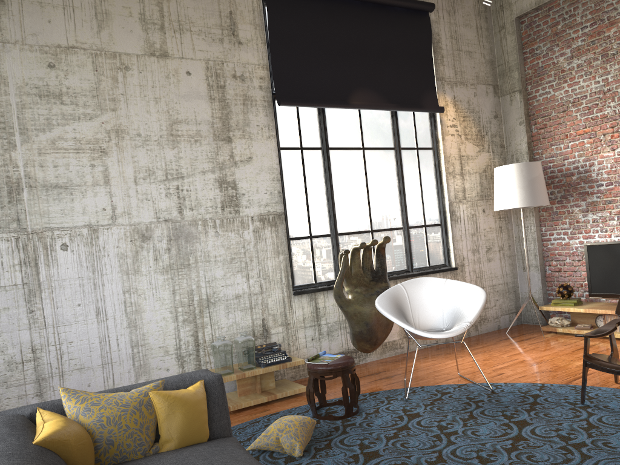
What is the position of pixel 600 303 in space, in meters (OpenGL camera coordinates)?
(3.71, -0.68, -6.85)

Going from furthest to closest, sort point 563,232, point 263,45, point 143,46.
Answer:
1. point 563,232
2. point 263,45
3. point 143,46

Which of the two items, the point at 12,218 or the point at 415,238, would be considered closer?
the point at 12,218

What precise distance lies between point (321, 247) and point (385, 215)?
1.05 meters

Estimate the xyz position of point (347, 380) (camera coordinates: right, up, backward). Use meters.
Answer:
(0.32, -1.10, -4.50)

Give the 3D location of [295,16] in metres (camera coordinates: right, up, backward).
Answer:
(-0.17, 2.67, -6.13)

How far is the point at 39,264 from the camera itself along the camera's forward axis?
15.5 ft

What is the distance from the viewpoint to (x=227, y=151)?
5676mm

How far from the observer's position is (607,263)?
6.48 metres

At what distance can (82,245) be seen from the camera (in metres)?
4.92

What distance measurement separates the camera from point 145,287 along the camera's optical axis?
5.19m

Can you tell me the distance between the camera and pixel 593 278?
21.8 feet

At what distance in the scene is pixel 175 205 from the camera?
17.6ft

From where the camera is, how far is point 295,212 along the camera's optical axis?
6.18 m

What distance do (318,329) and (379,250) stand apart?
1.14 m

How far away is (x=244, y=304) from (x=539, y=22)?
555cm

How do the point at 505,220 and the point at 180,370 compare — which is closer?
the point at 180,370

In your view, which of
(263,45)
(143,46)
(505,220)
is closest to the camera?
(143,46)

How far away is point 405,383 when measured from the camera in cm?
532

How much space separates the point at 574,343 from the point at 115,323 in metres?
5.12

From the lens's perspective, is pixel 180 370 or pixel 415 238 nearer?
pixel 180 370

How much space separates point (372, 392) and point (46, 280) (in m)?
3.17

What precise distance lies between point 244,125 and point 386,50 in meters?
2.29
